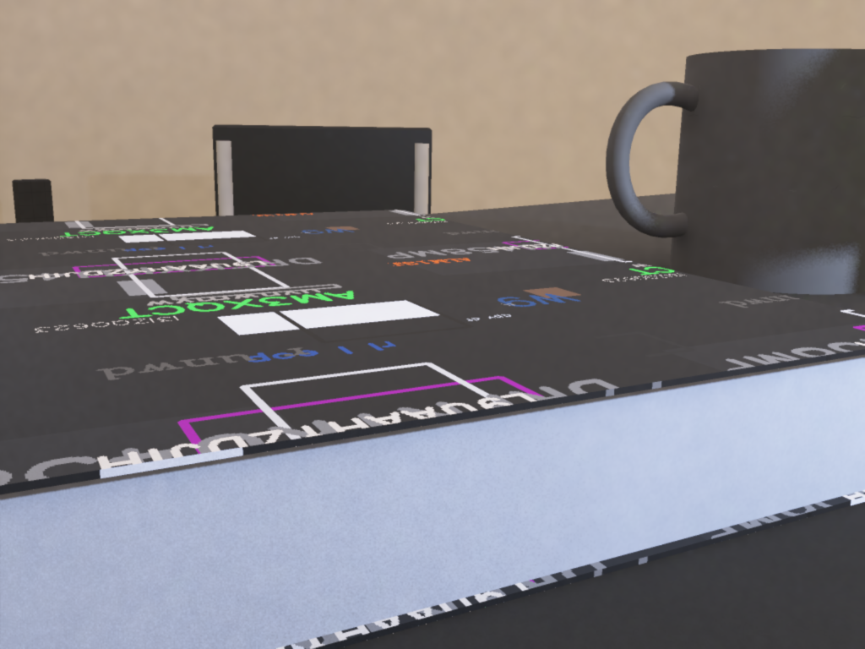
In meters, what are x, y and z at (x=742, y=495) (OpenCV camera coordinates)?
(0.051, 0.028, 0.143)

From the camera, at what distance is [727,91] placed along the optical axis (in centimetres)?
35.0

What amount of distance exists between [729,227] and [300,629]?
29.5 centimetres

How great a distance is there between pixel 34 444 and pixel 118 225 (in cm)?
21.4

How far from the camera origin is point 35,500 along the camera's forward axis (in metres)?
0.091

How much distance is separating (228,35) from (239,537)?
2.982 metres

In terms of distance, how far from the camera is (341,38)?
2898 mm

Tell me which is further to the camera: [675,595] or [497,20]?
[497,20]

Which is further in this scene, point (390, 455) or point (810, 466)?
point (810, 466)

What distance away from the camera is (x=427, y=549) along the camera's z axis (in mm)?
116

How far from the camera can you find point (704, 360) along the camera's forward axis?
0.453ft

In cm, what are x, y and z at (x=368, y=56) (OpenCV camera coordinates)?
(-21.5, -90.5, 292.3)

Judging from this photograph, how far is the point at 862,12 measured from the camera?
10.261 ft

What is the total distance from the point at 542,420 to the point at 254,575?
43mm

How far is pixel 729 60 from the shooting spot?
0.347 metres

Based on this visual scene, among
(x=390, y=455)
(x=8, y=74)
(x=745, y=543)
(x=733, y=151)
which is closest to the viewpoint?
(x=390, y=455)

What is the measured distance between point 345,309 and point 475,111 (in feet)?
9.655

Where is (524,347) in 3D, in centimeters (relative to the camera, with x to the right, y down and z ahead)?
(1.5, 0.4, 14.4)

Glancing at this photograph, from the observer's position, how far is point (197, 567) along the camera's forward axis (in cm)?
10.1

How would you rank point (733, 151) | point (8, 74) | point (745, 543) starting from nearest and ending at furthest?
point (745, 543), point (733, 151), point (8, 74)

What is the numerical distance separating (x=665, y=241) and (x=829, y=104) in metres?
0.175

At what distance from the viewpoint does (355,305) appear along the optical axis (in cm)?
17.5

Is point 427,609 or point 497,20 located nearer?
point 427,609
